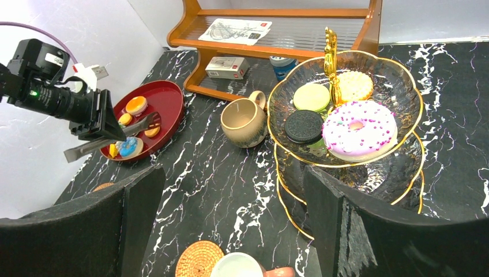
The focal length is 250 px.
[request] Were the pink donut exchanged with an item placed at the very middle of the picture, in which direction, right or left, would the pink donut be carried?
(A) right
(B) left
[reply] (B) left
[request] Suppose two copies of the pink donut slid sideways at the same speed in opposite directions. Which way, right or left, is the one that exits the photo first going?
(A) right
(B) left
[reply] (A) right
